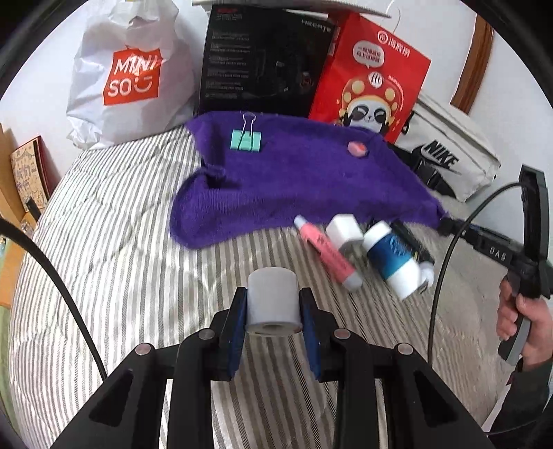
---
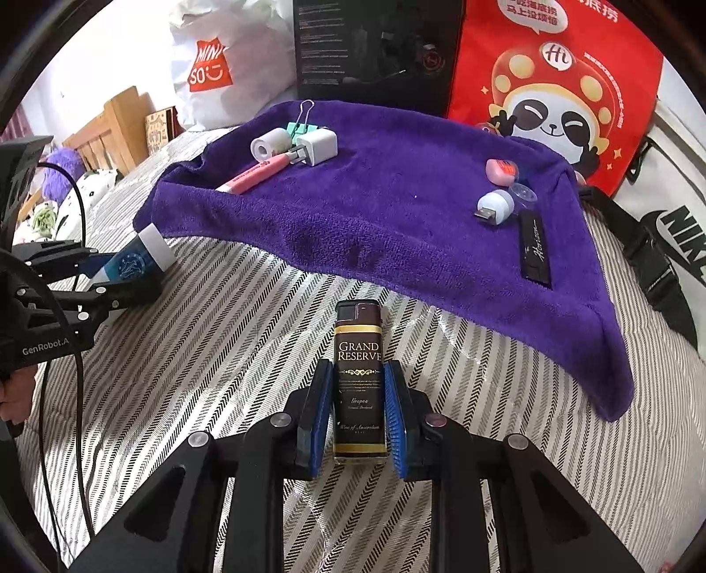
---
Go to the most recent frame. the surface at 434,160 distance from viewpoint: 23.0 cm.
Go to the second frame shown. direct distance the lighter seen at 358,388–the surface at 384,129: 26.5 cm.
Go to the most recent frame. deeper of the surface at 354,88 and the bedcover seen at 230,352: The surface at 354,88.
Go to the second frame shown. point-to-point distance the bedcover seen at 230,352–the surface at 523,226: 20.8 cm.
